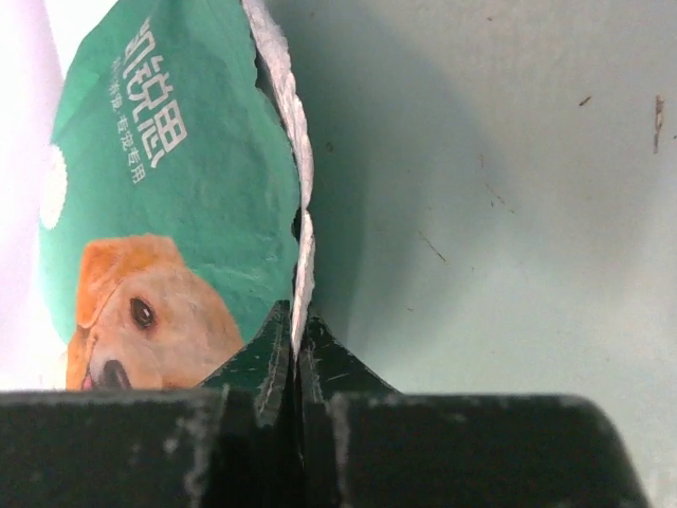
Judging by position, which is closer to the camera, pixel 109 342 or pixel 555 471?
pixel 555 471

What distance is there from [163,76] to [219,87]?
0.088 feet

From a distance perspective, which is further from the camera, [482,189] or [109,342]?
[109,342]

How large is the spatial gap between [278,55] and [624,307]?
10.7 centimetres

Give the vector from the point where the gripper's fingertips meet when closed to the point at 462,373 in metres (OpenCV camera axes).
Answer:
(0.054, 0.021, 0.002)

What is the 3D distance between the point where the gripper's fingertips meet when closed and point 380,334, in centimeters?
4.5

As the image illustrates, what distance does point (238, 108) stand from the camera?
146 mm

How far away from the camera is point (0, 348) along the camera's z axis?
2.007ft

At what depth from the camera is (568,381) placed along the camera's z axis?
12.3 cm

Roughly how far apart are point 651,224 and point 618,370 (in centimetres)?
3.6

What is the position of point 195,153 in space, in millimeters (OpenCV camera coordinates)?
(-49, -34, 152)

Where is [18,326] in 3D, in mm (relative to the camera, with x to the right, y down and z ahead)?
(-467, 106, 619)

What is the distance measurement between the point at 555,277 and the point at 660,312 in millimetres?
22

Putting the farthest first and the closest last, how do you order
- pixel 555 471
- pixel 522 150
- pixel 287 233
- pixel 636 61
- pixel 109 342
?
pixel 109 342, pixel 287 233, pixel 522 150, pixel 636 61, pixel 555 471

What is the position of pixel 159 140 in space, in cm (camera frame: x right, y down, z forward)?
(-6.5, -4.1, 15.9)

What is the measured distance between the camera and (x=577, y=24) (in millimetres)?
100

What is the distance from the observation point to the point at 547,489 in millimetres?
32

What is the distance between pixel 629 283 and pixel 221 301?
0.11 meters

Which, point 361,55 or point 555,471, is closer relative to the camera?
point 555,471

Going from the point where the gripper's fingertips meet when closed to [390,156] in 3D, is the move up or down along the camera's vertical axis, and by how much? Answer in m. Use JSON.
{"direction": "up", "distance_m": 0.050}

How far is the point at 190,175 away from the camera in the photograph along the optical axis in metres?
0.15

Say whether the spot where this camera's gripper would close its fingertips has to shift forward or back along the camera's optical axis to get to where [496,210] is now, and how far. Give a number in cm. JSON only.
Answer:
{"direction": "back", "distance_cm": 2.3}

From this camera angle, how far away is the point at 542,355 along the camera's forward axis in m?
0.13

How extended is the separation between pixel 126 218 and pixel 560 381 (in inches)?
6.07

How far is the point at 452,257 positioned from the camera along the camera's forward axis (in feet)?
0.47

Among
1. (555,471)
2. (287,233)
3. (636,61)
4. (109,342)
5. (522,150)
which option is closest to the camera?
(555,471)

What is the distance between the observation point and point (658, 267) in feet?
0.33
